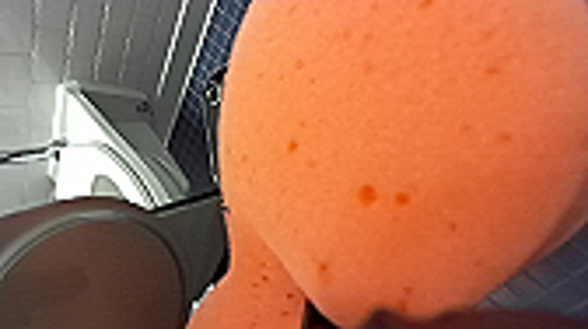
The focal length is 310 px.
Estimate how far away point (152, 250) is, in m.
0.198
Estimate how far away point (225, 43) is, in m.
1.046
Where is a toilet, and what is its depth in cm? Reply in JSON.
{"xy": [113, 162], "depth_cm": 78.6}
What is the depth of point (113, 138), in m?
0.824
